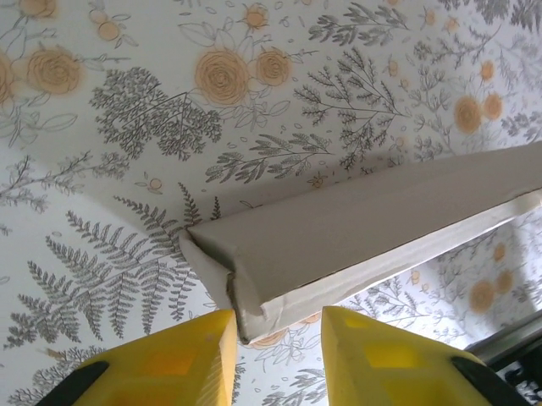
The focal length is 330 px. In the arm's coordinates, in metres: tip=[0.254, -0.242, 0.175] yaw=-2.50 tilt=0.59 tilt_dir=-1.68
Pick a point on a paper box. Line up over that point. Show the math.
Paper box: at (286, 258)
Spot straight below the gripper: (252, 300)
Gap right in the image ≈ 0.021 m
Gap up in the image ≈ 0.011 m
Image right, in the arm's axes = (cos(yaw), sin(yaw)) = (cos(-2.50), sin(-2.50)) = (-0.801, -0.598)
Image up, in the arm's axes = (-sin(yaw), cos(yaw)) = (0.598, -0.801)
Move = gap right · image right + gap up · image up = 0.021 · (-0.801, -0.598) + 0.011 · (0.598, -0.801) = (-0.010, -0.021) m
New position = tip + move = (0.254, -0.242) + (-0.010, -0.021) = (0.244, -0.263) m
Distance to move = √((-0.010)² + (-0.021)²) = 0.023 m
Lined up before moving (within 0.02 m)? 0.023 ≥ 0.02, so no
